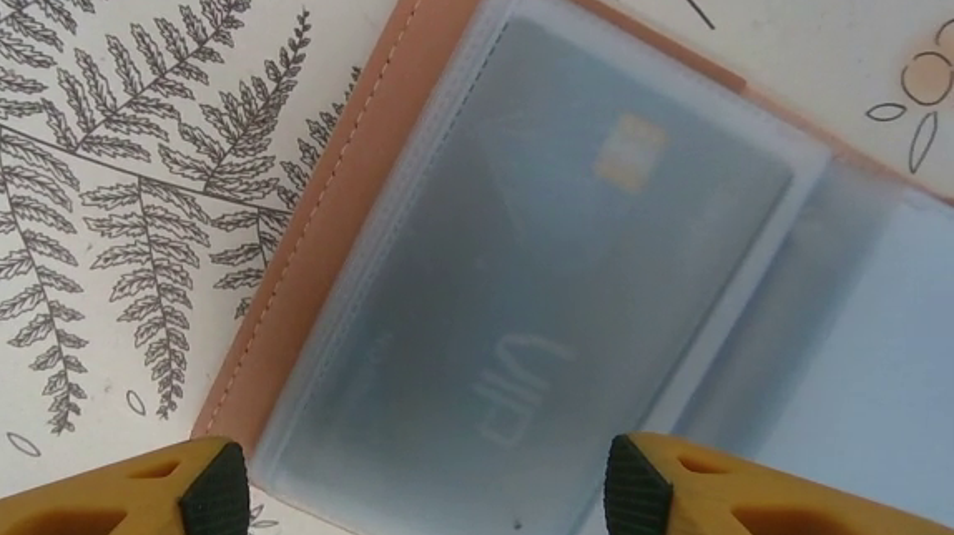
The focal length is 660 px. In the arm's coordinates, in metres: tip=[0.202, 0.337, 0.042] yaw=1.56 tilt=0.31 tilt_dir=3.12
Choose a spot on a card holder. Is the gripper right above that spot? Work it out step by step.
Card holder: pixel (336, 218)
Where the gripper would land: (427, 408)
Offset right in the image ≈ -0.015 m
Offset up in the image ≈ 0.032 m
Image right, in the arm's axes = (cos(yaw), sin(yaw)) = (cos(1.56), sin(1.56)) = (0.011, 1.000)
Image up, in the arm's axes = (-sin(yaw), cos(yaw)) = (-1.000, 0.011)
Move = offset right * image right + offset up * image up = -0.015 * (0.011, 1.000) + 0.032 * (-1.000, 0.011) = (-0.032, -0.015) m
Target = tip + move = (0.202, 0.337) + (-0.032, -0.015) = (0.170, 0.322) m
Length of the move = sqrt((-0.032)^2 + (-0.015)^2) = 0.035 m
Lined up (within 0.02 m)? 0.035 >= 0.02, so no
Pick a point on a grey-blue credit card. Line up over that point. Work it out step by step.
Grey-blue credit card: pixel (557, 281)
Where the gripper would land: (427, 408)
Offset right in the image ≈ 0.023 m
Offset up in the image ≈ 0.022 m
Image right, in the arm's axes = (cos(yaw), sin(yaw)) = (cos(1.56), sin(1.56)) = (0.011, 1.000)
Image up, in the arm's axes = (-sin(yaw), cos(yaw)) = (-1.000, 0.011)
Move = offset right * image right + offset up * image up = 0.023 * (0.011, 1.000) + 0.022 * (-1.000, 0.011) = (-0.022, 0.023) m
Target = tip + move = (0.202, 0.337) + (-0.022, 0.023) = (0.180, 0.360) m
Length of the move = sqrt((-0.022)^2 + 0.023^2) = 0.032 m
Lined up before the move (within 0.02 m)? 0.032 >= 0.02, so no
